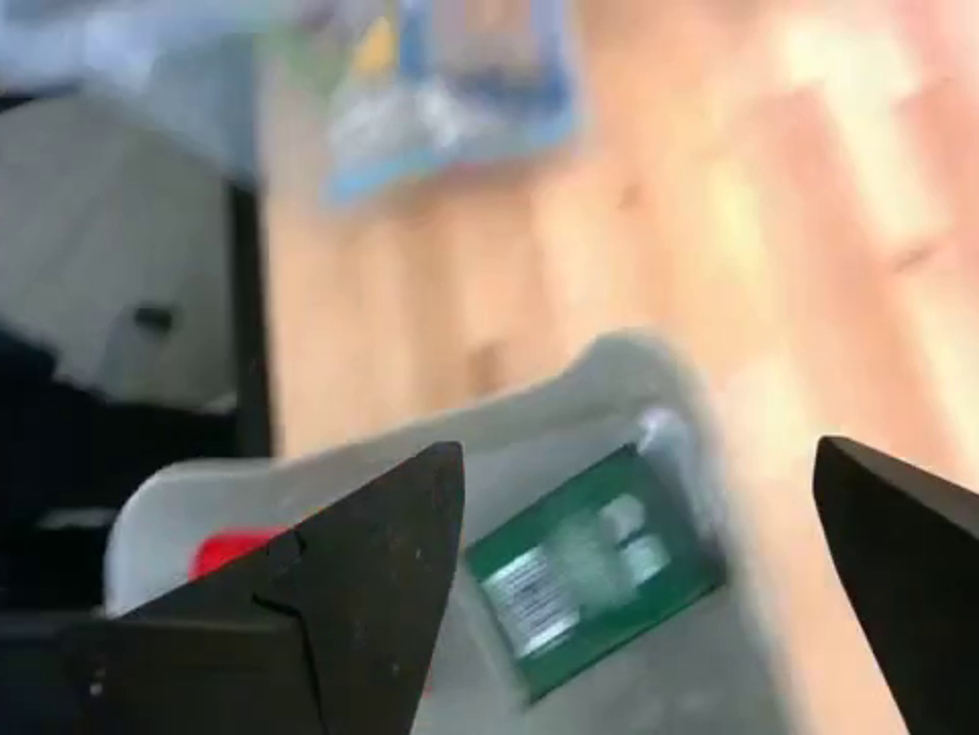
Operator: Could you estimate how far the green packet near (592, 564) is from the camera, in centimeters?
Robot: about 22.9 centimeters
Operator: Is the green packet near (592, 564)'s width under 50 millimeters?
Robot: no
